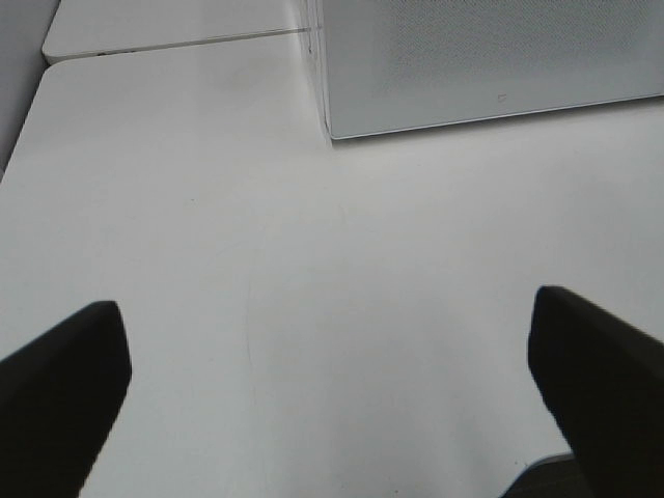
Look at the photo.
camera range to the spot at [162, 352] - 400 mm
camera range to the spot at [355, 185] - 507 mm
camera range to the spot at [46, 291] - 444 mm
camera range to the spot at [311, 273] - 440 mm
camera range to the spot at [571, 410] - 105 mm
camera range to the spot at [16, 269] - 461 mm
